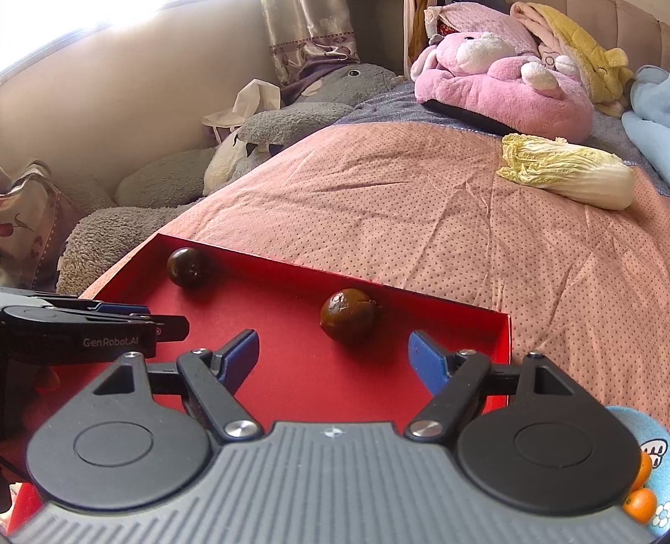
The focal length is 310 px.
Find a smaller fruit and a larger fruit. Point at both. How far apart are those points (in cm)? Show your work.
Smaller fruit: pixel (186, 268), depth ≈ 25.7 cm
Larger fruit: pixel (348, 316), depth ≈ 20.9 cm
Gap in the image plane ≈ 14.4 cm
Depth gap = 25.7 − 20.9 = 4.8 cm
Total distance = √(gap in the image plane² + depth gap²) = √(14.4² + 4.8²) = 15.2 cm
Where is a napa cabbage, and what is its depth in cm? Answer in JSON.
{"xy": [569, 175], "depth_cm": 30.8}
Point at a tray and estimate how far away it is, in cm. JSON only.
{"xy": [272, 318], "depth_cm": 24.6}
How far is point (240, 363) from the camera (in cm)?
10.7
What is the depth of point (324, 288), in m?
0.246
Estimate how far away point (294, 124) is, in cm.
79.4
